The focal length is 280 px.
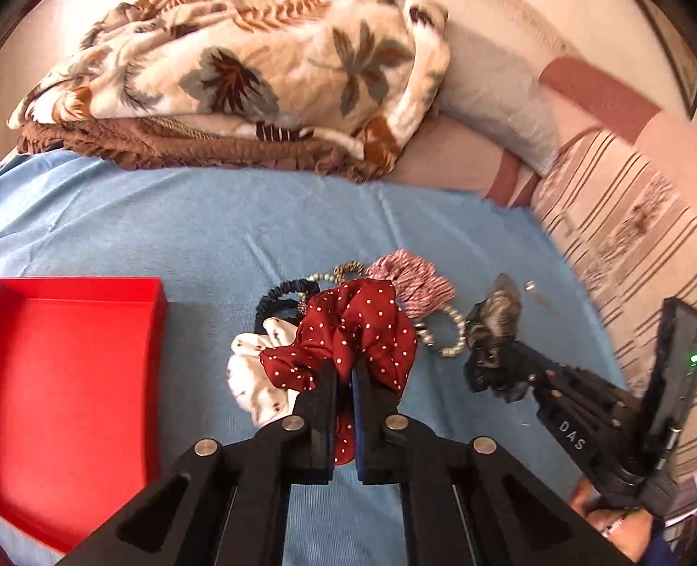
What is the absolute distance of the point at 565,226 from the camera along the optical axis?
0.48 m

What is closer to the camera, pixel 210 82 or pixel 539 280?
pixel 210 82

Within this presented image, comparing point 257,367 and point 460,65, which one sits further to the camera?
point 460,65

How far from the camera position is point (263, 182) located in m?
0.38

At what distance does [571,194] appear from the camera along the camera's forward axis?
1.511 ft

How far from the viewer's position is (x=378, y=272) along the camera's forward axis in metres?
0.28

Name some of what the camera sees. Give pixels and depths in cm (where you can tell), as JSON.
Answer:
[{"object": "red polka-dot scrunchie", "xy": [361, 330], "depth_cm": 12.1}, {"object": "white scrunchie", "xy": [251, 372], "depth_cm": 17.1}, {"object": "black hair tie", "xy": [278, 298]}, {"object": "red checked scrunchie", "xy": [412, 275], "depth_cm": 28.8}, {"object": "red tray", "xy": [63, 381]}, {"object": "folded leaf-print blanket", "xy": [237, 73], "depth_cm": 27.1}]

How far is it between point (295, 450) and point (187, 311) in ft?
0.67

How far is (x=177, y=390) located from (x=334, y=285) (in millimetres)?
181

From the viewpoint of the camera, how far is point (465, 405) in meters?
0.24

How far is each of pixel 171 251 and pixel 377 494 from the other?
300 millimetres

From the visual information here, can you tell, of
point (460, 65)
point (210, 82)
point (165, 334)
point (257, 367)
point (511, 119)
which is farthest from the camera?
point (511, 119)

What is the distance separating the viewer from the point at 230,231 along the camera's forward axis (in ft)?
0.97

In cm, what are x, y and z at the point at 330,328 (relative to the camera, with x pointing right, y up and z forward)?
(-0.8, -2.0, 12.1)

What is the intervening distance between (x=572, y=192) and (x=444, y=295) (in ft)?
1.58

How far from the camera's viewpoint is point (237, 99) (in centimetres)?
29.2

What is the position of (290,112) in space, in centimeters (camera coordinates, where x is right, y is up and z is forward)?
(-8.0, 23.9, 33.7)

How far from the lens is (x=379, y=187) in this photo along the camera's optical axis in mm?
456
